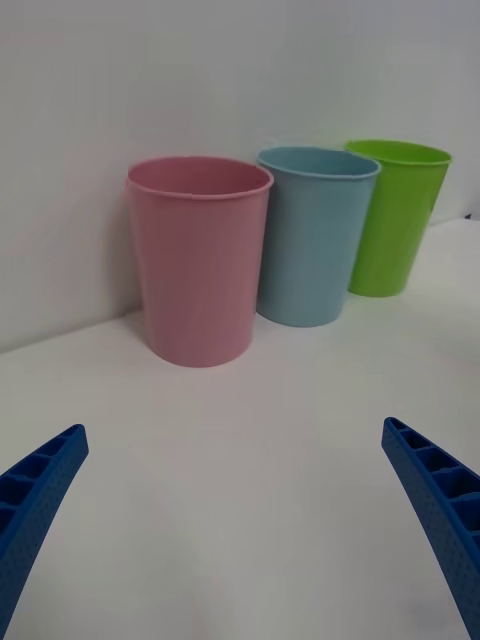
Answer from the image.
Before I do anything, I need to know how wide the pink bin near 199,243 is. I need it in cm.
14.2 cm, roughly.
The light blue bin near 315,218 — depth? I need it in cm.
Estimated at 48.9 cm.
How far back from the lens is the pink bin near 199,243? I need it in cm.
The camera is 40.3 cm from the pink bin near 199,243.
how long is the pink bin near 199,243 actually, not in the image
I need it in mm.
My estimate is 267 mm.
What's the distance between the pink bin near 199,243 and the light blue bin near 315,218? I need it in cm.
Roughly 16.8 cm.
